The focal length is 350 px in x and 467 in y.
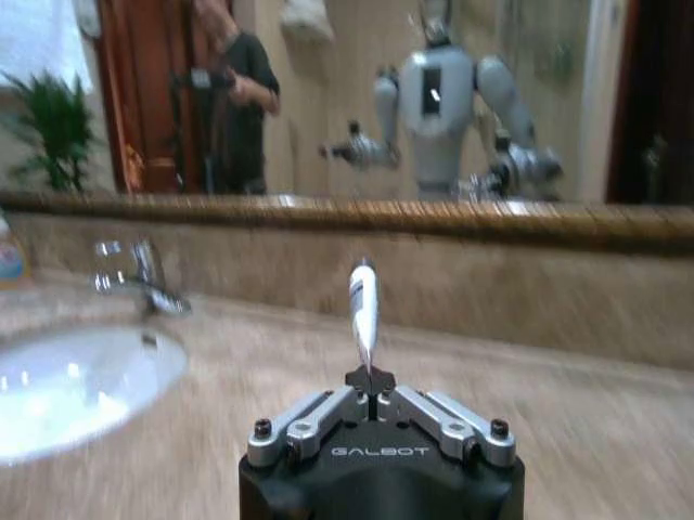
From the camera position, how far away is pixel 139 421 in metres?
0.458

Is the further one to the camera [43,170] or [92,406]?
[43,170]

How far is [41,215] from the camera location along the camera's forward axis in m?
0.971

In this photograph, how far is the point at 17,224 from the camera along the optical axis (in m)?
1.006

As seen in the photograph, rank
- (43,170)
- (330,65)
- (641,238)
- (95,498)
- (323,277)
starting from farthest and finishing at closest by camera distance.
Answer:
(330,65) → (43,170) → (323,277) → (641,238) → (95,498)

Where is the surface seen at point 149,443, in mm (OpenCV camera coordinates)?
(-244, 161, 425)

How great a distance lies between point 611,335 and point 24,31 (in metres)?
1.871

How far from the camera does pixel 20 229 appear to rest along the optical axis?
1.010m

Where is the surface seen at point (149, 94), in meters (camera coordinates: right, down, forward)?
(-1.298, -0.834, 2.261)

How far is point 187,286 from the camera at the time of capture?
82.5 cm

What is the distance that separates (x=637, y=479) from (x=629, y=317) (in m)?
0.212

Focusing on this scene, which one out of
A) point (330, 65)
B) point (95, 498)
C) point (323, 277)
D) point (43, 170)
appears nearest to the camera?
point (95, 498)

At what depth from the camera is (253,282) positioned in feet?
2.458

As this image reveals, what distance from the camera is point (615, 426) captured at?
1.382 feet

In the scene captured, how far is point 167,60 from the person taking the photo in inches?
84.68

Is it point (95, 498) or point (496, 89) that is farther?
point (496, 89)

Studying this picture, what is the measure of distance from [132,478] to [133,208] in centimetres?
59.4

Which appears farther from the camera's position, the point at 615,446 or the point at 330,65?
the point at 330,65

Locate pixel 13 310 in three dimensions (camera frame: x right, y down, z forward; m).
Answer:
(-0.760, 0.074, 0.792)

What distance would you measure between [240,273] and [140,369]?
229 mm

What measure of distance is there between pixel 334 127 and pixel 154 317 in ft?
8.068

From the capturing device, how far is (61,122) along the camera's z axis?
117.0cm

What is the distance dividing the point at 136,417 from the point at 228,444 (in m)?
0.147
